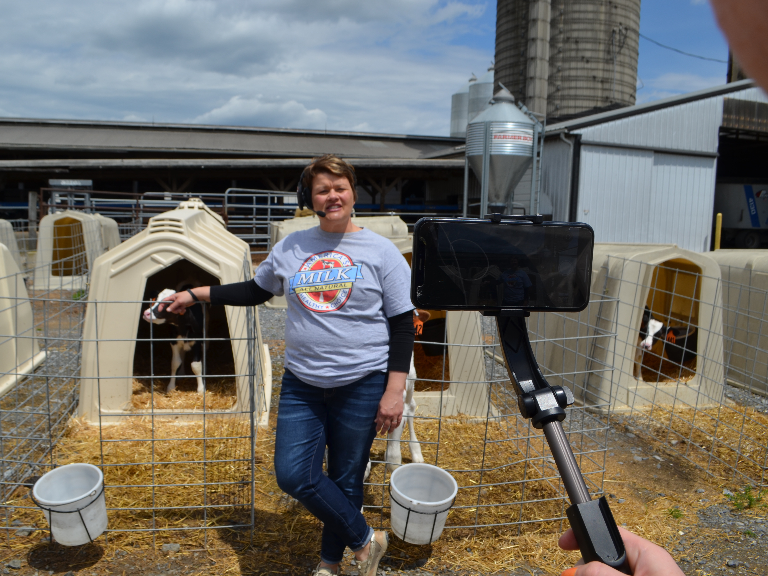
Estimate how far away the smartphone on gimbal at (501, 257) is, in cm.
113.2
